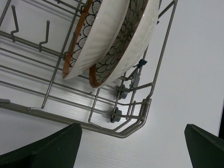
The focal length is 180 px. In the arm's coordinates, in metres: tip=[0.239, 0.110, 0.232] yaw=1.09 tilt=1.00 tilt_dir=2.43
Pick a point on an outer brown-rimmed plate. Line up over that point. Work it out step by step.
Outer brown-rimmed plate: pixel (136, 37)
Where the gripper would land: (95, 124)
Offset right in the image ≈ 0.016 m
Offset up in the image ≈ 0.096 m
Image right, in the arm's axes = (cos(yaw), sin(yaw)) = (cos(1.09), sin(1.09)) = (0.462, 0.887)
Image up, in the arm's axes = (-sin(yaw), cos(yaw)) = (-0.887, 0.462)
Move = offset right × image right + offset up × image up = 0.016 × (0.462, 0.887) + 0.096 × (-0.887, 0.462) = (-0.078, 0.059) m
Target = tip + move = (0.239, 0.110) + (-0.078, 0.059) = (0.161, 0.169) m
Distance to move = √((-0.078)² + 0.059²) = 0.098 m
Lined up to begin with (within 0.02 m)? 0.098 ≥ 0.02, so no
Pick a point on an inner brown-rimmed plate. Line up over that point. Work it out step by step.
Inner brown-rimmed plate: pixel (93, 42)
Where the gripper would land: (95, 124)
Offset right in the image ≈ -0.028 m
Offset up in the image ≈ 0.092 m
Image right, in the arm's axes = (cos(yaw), sin(yaw)) = (cos(1.09), sin(1.09)) = (0.462, 0.887)
Image up, in the arm's axes = (-sin(yaw), cos(yaw)) = (-0.887, 0.462)
Move = offset right × image right + offset up × image up = -0.028 × (0.462, 0.887) + 0.092 × (-0.887, 0.462) = (-0.095, 0.018) m
Target = tip + move = (0.239, 0.110) + (-0.095, 0.018) = (0.144, 0.128) m
Distance to move = √((-0.095)² + 0.018²) = 0.097 m
Lined up to begin with (within 0.02 m)? 0.097 ≥ 0.02, so no
